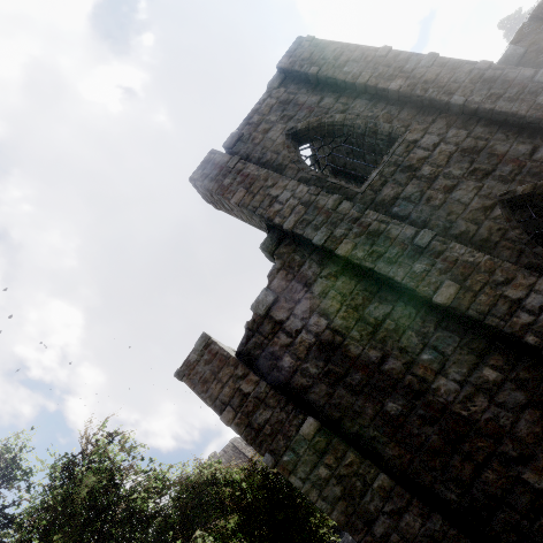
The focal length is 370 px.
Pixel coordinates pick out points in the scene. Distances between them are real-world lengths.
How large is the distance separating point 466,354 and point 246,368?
456cm

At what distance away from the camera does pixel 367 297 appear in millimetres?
8604

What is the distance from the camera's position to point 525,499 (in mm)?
6331

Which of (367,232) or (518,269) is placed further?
(367,232)

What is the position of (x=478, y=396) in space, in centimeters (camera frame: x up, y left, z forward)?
(-238, -389, 717)

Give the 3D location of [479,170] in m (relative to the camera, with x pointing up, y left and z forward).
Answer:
(2.25, -4.69, 9.08)

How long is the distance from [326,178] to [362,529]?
8.18 meters

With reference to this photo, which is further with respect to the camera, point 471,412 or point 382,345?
point 382,345

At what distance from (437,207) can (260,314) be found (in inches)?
189

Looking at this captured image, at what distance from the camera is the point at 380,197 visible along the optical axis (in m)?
9.61

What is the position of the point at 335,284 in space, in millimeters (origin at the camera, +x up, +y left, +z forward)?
(-340, -1508, 8969)

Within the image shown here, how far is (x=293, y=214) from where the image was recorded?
981 centimetres

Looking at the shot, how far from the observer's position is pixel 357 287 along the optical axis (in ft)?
28.8

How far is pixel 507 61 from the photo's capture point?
10.1 metres

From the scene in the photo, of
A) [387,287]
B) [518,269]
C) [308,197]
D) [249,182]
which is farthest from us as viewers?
[249,182]

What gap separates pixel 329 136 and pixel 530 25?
529 cm

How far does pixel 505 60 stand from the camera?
10.1 meters

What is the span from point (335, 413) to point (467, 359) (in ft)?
9.20

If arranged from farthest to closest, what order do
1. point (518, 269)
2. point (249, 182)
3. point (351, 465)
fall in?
1. point (249, 182)
2. point (518, 269)
3. point (351, 465)

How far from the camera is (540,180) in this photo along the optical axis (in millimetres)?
8554

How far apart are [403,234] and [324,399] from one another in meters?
4.07

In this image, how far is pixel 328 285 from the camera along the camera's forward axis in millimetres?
9016

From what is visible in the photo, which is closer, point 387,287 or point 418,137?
point 387,287
